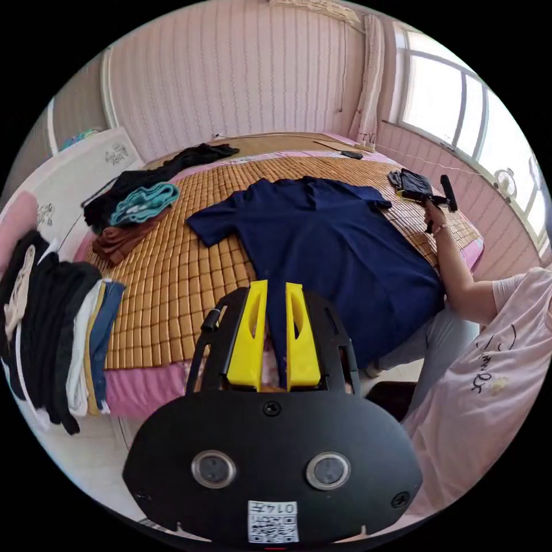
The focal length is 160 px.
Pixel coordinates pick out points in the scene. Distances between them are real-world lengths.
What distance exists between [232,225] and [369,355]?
1.520ft

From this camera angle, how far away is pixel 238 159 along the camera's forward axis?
841mm

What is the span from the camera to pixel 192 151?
847mm

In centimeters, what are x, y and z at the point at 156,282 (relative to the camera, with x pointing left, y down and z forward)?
(30.8, 0.1, 34.0)

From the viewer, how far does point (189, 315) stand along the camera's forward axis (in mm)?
298

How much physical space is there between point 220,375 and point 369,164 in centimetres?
143.6

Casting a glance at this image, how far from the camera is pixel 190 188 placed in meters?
0.618

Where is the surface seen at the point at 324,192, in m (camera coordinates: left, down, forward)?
(-0.184, -0.351, 0.562)

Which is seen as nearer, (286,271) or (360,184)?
(286,271)

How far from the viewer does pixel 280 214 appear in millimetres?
463

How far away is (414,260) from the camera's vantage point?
388 millimetres

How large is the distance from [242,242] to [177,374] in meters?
0.335

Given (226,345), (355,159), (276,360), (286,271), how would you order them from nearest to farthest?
(226,345) → (276,360) → (286,271) → (355,159)

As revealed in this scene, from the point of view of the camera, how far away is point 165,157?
117.8 centimetres

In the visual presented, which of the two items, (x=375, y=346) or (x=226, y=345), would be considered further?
(x=375, y=346)

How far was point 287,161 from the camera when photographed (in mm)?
792

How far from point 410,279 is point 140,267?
752 mm

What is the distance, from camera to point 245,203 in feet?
1.603

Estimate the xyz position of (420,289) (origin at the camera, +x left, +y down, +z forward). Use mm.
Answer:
(-379, 20, 330)

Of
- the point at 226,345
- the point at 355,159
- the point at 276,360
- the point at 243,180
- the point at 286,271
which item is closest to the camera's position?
the point at 226,345

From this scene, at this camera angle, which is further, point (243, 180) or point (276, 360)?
point (243, 180)

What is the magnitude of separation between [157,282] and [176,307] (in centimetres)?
10.4

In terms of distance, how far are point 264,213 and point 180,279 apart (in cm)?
30.3
